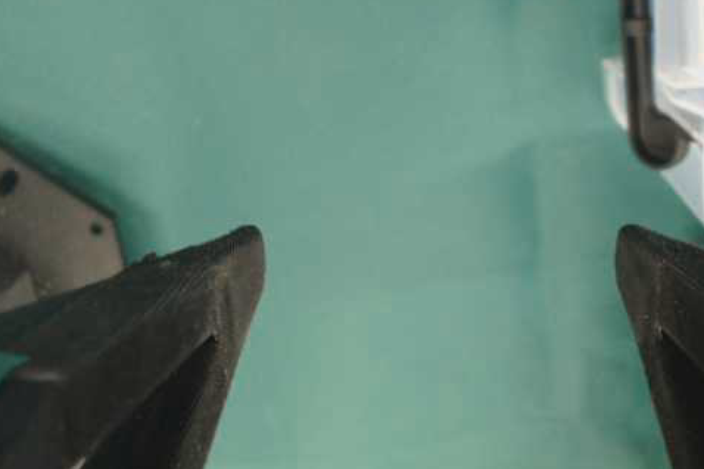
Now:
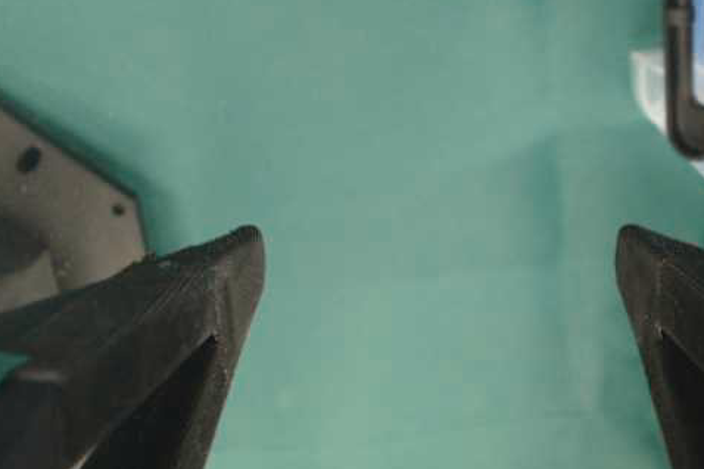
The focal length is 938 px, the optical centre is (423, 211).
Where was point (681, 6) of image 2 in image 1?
[638, 17]
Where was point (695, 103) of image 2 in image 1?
[656, 113]
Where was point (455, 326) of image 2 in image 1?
[437, 335]
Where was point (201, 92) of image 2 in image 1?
[176, 110]
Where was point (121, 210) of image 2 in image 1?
[99, 229]
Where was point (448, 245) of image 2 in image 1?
[427, 255]
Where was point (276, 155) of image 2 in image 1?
[253, 170]
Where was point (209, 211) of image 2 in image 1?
[189, 227]
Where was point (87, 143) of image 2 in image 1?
[66, 163]
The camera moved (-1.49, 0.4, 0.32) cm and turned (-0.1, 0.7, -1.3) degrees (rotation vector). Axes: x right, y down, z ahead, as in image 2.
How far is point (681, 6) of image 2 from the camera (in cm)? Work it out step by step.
Match in image 1: (638, 17)
Lens distortion: small
With the camera's turn undone = (638, 17) rotated by (0.1, -0.7, 1.3) degrees = (630, 21)
Disparity in x = 630 - 681 = -51 px
Pixels from centre = 630 - 423 = 207 px
Depth = (focal length × move right - pixels from centre × move ahead) / disparity = (938 × (-1.49) - 207 × 0.32) / (-51) = (-1397.62 - 66.24) / (-51) = -1463.86 / (-51) = 28.7 cm
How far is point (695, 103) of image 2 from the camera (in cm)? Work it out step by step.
Match in image 1: (656, 113)
Lens distortion: small
With the camera's turn undone = (656, 113) rotated by (0.1, -0.7, 1.3) degrees = (646, 117)
Disparity in x = 646 - 695 = -49 px
Pixels from centre = 646 - 423 = 223 px
Depth = (focal length × move right - pixels from centre × move ahead) / disparity = (938 × (-1.49) - 223 × 0.32) / (-49) = (-1397.62 - 71.36) / (-49) = -1468.98 / (-49) = 30.0 cm
